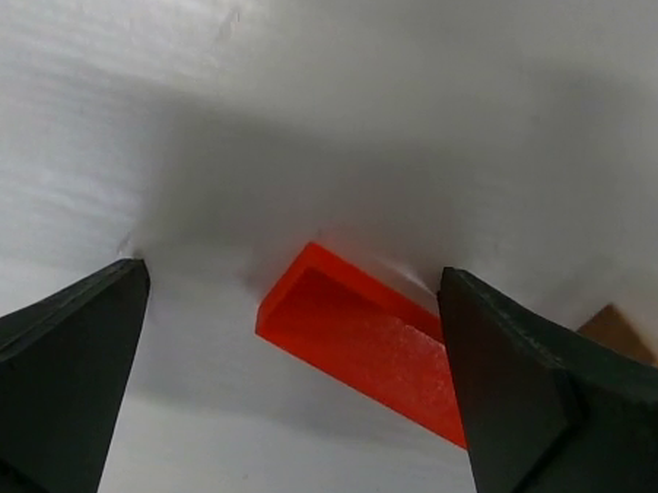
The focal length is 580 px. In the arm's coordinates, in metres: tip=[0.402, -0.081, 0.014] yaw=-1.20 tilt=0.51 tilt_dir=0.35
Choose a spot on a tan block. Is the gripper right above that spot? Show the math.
Tan block: pixel (616, 331)
Spot straight below the gripper: (288, 277)
Offset right in the image ≈ 0.089 m
Offset up in the image ≈ -0.016 m
Image right, in the arm's axes = (cos(yaw), sin(yaw)) = (cos(-1.20), sin(-1.20)) = (0.362, -0.932)
Image up, in the arm's axes = (-sin(yaw), cos(yaw)) = (0.932, 0.362)
Move = offset right × image right + offset up × image up = 0.089 × (0.362, -0.932) + (-0.016) × (0.932, 0.362) = (0.017, -0.089) m
New position = tip + move = (0.402, -0.081) + (0.017, -0.089) = (0.419, -0.170) m
Distance to move = √(0.017² + (-0.089)²) = 0.091 m
Lined up (within 0.02 m)? 0.091 ≥ 0.02, so no
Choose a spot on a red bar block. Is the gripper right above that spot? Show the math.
Red bar block: pixel (364, 347)
Spot straight below the gripper: (288, 277)
Offset right in the image ≈ 0.019 m
Offset up in the image ≈ -0.017 m
Image right, in the arm's axes = (cos(yaw), sin(yaw)) = (cos(-1.20), sin(-1.20)) = (0.362, -0.932)
Image up, in the arm's axes = (-sin(yaw), cos(yaw)) = (0.932, 0.362)
Move = offset right × image right + offset up × image up = 0.019 × (0.362, -0.932) + (-0.017) × (0.932, 0.362) = (-0.009, -0.024) m
New position = tip + move = (0.402, -0.081) + (-0.009, -0.024) = (0.393, -0.105) m
Distance to move = √((-0.009)² + (-0.024)²) = 0.026 m
Lined up (within 0.02 m)? 0.026 ≥ 0.02, so no
